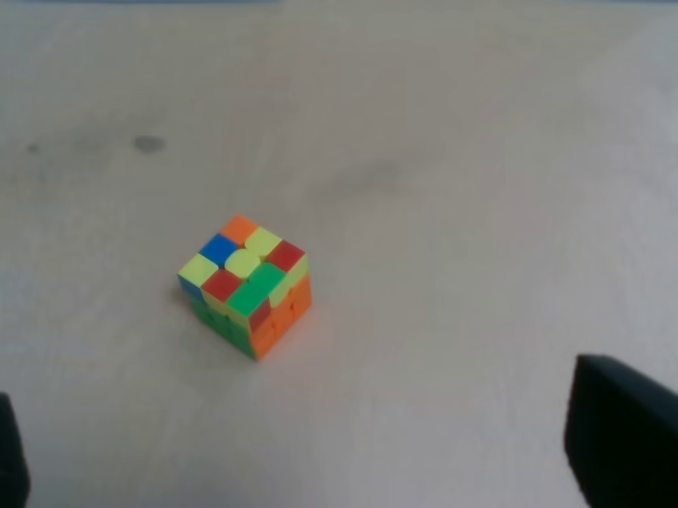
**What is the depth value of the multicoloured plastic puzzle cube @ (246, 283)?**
It's roughly 37.6 centimeters from the lens.

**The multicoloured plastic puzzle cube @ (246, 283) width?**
Something like 7.5 centimeters.

